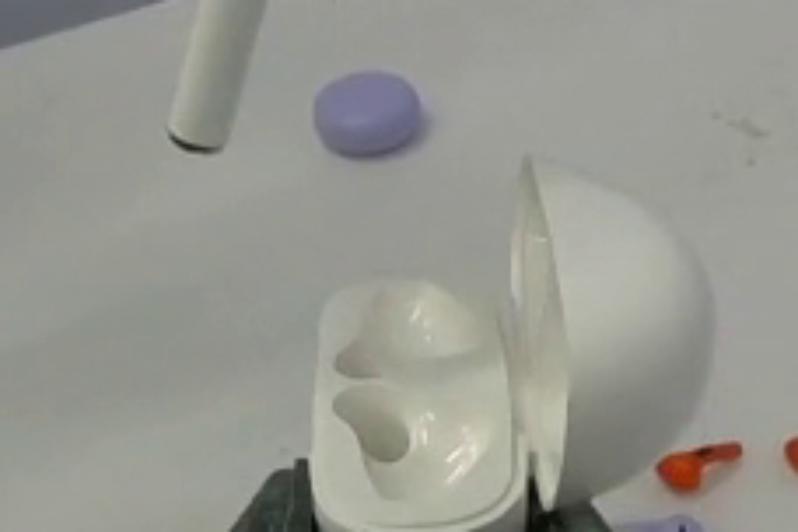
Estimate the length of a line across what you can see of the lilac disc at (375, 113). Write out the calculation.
True size ~ 4.7 cm
Opposite edges: (316, 113), (421, 113)
Apparent size = 421 - 316 = 105 px
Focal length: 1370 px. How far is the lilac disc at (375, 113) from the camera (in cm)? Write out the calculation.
Distance = focal length * true size / apparent size = 1370 * 4.7 / 105 = 61.3 cm
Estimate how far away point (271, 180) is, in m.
0.612
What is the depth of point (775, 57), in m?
0.654
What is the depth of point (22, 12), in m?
0.765
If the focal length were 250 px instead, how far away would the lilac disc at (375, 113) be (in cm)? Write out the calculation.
Distance = focal length * true size / apparent size = 250 * 4.7 / 105 = 11.2 cm
